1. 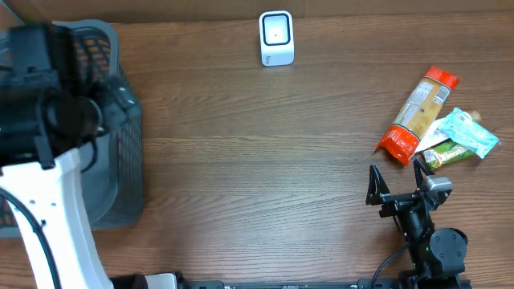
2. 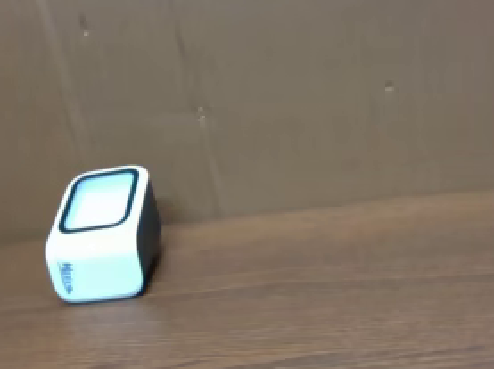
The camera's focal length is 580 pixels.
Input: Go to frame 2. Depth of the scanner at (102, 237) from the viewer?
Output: Close to 0.521 meters.
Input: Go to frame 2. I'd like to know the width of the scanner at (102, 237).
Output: Around 0.107 meters, I'd say.
